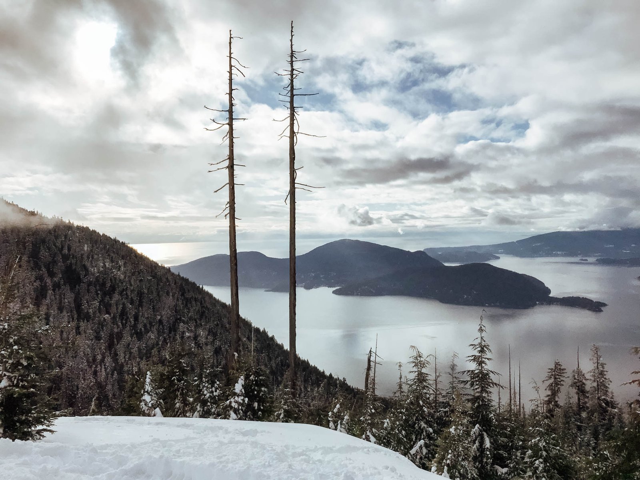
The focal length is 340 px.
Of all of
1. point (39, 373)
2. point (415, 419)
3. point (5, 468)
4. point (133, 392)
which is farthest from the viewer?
point (133, 392)

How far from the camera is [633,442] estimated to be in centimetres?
1045

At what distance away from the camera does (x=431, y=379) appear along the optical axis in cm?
1908

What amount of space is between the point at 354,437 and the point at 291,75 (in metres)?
12.9

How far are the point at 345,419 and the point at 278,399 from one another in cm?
487

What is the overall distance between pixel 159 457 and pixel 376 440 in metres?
14.7

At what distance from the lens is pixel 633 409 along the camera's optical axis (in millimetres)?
10367

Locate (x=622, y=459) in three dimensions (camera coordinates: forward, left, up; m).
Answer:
(10.74, -9.62, -6.99)

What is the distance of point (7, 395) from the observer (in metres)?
5.77

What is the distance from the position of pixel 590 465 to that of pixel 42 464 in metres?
16.1

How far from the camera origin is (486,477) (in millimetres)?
14086

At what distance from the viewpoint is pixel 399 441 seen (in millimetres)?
16203

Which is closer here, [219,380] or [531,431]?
[531,431]

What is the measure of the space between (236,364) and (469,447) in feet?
31.3

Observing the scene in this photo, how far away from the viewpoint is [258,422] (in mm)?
8984

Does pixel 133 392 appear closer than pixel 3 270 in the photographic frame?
No

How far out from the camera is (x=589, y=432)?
36.2m

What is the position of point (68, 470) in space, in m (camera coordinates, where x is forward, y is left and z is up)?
(4.96, 3.70, -3.39)

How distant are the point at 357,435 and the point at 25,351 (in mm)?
16957

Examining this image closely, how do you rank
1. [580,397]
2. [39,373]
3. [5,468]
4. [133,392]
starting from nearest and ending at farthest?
1. [5,468]
2. [39,373]
3. [133,392]
4. [580,397]

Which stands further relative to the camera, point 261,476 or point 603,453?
point 603,453

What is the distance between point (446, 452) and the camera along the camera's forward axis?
12.6 m

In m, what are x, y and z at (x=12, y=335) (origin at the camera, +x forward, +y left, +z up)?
(6.18, 5.63, -1.76)
